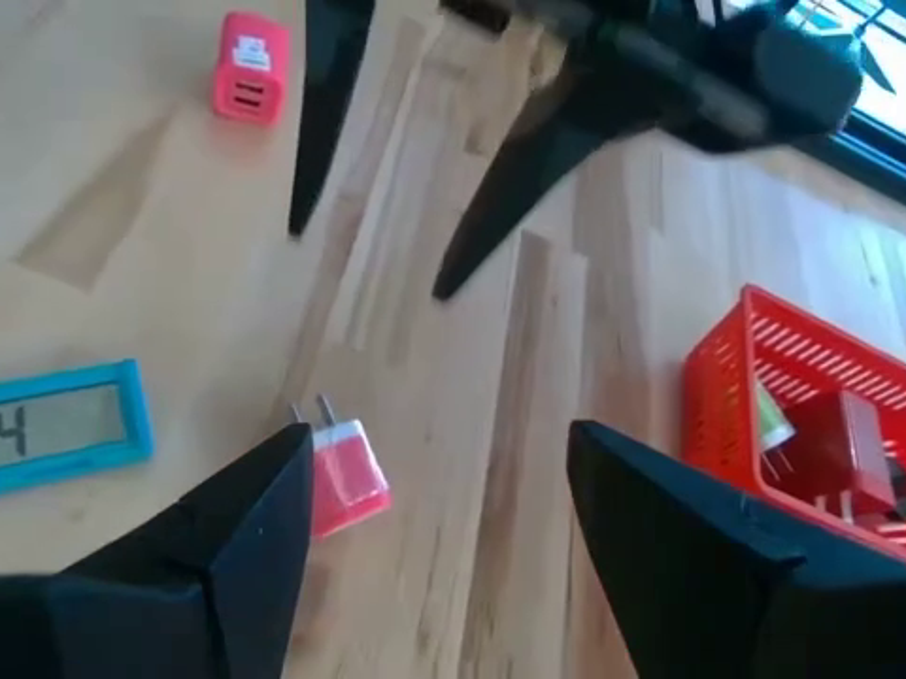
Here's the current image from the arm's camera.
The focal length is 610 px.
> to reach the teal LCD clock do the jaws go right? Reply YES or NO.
NO
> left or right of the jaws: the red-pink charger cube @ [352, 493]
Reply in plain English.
To reach the red-pink charger cube @ [352, 493], the hand has to go left.
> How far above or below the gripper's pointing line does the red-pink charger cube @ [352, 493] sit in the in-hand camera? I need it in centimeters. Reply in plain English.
Relative to where the jaws point in the wrist view, the red-pink charger cube @ [352, 493] is 7 cm down.
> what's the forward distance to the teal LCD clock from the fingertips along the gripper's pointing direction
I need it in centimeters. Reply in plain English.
The fingertips would draw level with the teal LCD clock after a forward move of 9 cm.
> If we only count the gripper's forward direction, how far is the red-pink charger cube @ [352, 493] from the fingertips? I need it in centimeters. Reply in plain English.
Along the tool axis, the red-pink charger cube @ [352, 493] sits beyond the tool tip by 9 cm.
